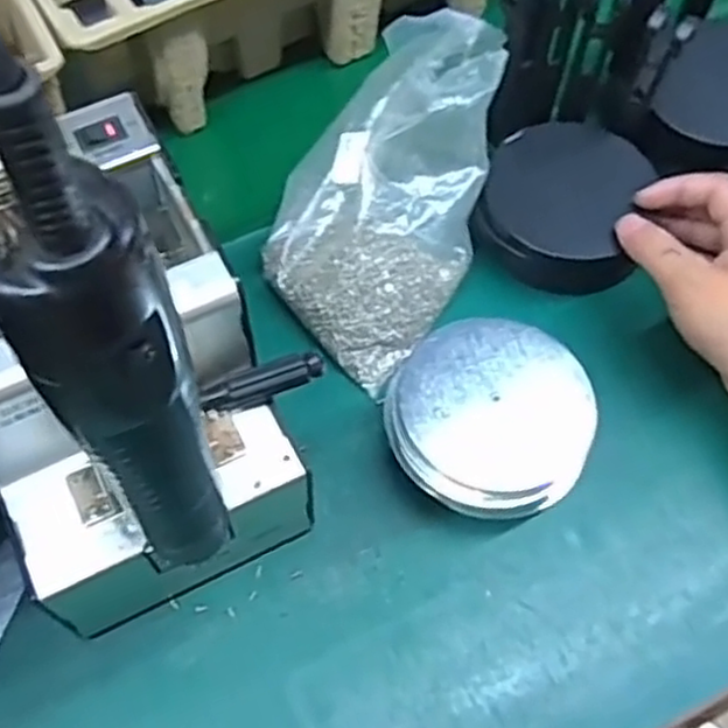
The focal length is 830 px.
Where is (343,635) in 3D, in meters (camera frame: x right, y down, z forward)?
(-0.010, 0.131, 0.397)

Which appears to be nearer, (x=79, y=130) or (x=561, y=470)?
(x=79, y=130)

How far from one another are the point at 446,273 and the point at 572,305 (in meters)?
0.076

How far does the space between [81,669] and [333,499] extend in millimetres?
148

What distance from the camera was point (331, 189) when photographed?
1.599 feet

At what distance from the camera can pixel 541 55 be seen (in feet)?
1.549

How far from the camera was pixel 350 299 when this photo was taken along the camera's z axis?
467 mm

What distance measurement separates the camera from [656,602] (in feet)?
1.354

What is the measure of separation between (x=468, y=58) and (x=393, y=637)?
0.301 meters

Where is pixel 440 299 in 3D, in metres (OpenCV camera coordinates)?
(0.044, -0.037, 0.483)

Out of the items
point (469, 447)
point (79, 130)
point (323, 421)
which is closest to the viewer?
point (79, 130)

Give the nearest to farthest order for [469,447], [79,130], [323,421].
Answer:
[79,130] < [469,447] < [323,421]

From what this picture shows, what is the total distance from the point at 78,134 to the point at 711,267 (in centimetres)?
31.3

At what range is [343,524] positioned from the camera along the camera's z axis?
0.425 meters

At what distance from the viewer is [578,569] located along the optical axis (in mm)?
421

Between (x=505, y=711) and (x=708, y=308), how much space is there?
0.221 metres

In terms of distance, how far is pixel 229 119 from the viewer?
0.587 m

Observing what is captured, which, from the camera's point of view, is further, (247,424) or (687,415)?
(687,415)

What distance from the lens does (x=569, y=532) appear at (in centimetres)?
43.2

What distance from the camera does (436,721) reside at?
15.04 inches

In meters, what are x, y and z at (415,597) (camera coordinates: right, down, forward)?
(0.025, 0.115, 0.408)

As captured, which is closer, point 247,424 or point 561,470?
point 247,424

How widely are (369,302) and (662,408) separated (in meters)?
0.173
